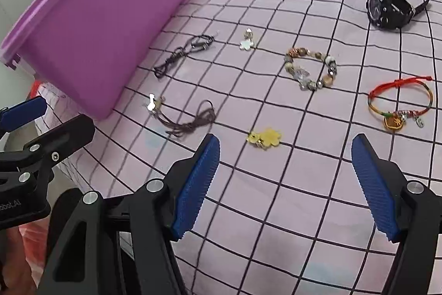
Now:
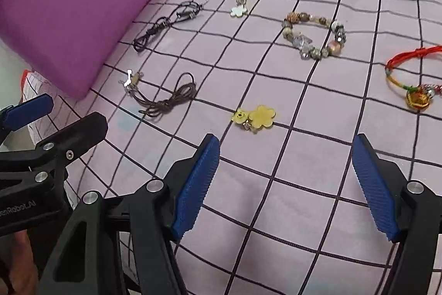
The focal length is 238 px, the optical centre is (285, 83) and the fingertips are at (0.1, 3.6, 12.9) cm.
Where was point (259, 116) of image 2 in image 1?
[268, 137]
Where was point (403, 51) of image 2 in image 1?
[383, 82]
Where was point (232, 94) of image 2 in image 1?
[245, 118]
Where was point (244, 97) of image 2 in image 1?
[255, 121]
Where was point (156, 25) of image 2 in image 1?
[174, 54]
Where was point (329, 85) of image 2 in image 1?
[323, 112]
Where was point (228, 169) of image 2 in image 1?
[243, 177]
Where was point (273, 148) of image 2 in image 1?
[280, 161]
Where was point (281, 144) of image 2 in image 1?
[286, 158]
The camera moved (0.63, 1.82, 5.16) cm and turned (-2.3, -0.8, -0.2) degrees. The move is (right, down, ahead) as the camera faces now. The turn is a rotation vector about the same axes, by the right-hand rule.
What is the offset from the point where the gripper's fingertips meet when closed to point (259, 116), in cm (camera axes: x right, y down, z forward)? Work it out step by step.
In image 1: (268, 137)
Lens distortion: small
With the camera's turn undone = (268, 137) rotated by (2.3, 0.8, 0.2) degrees = (271, 127)
Disparity in x = 271 − 259 = 12 px
Pixels from centre = 271 − 285 = -14 px
Depth = (focal length × move right − pixels from centre × move ahead) / disparity = (238 × 0.63 − (-14) × 5.16) / 12 = (149.94 − (-72.24)) / 12 = 222.18 / 12 = 18.5 cm
Right of the camera = (x − centre x) × depth / focal length = (259 − 285) × 18.5 / 238 = -2.0 cm
Down from the camera = (y − centre y) × depth / focal length = (116 − 83) × 18.5 / 238 = 2.6 cm
Offset = (right, down, depth) − fingertips = (-2.0, 2.6, 18.5) − (0.1, 3.6, 12.9) = (-2.1, -1.0, 5.6) cm
Between the fingers? no
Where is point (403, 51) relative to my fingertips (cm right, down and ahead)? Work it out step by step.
In image 1: (383, 82)
Lens distortion: too large to triangulate
Depth by eye ≈ 19.7 cm
Right of the camera ≈ 10.7 cm
Down from the camera ≈ -2.9 cm
Offset = (right, down, depth) − fingertips = (10.7, -2.9, 19.7) − (0.1, 3.6, 12.9) = (10.6, -6.5, 6.8) cm
Between the fingers? no
